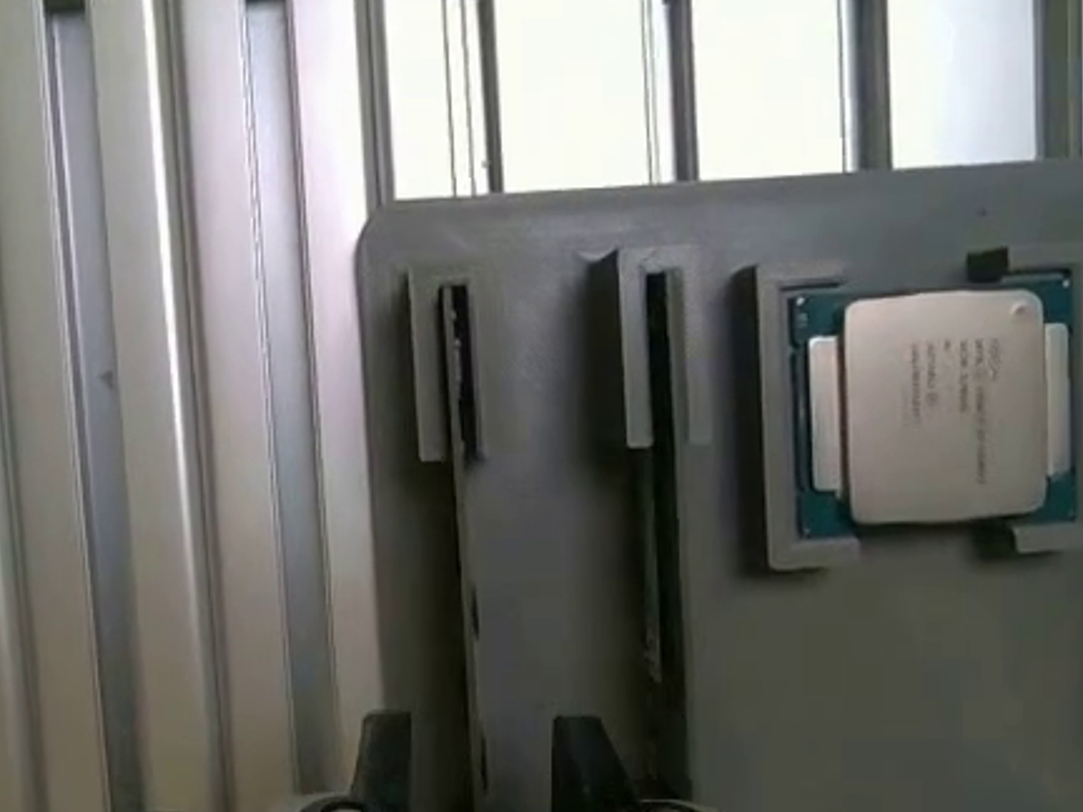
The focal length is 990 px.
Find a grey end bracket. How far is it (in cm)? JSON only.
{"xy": [788, 552], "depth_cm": 18.6}
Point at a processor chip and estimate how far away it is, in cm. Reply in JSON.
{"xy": [943, 369], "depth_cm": 18.0}
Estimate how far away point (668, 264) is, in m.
0.17
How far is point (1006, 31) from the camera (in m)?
0.20
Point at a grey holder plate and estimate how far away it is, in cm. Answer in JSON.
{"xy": [938, 690], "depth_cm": 19.8}
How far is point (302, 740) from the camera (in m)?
0.21
